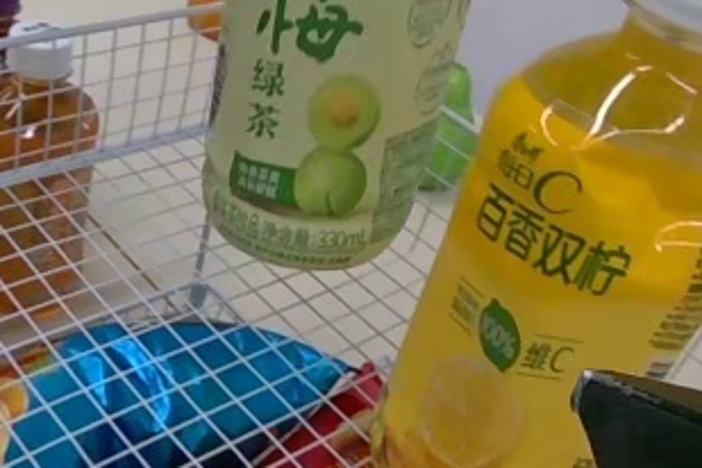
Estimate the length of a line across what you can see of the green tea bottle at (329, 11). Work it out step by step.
Actual span ≈ 5.8 cm
Opposite edges: (228, 0), (463, 26)
Apparent span = √((463 − 228)² + (26 − 0)²) = 236 px
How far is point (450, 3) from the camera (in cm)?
21.0
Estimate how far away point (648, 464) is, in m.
0.088
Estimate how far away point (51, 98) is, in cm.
39.6
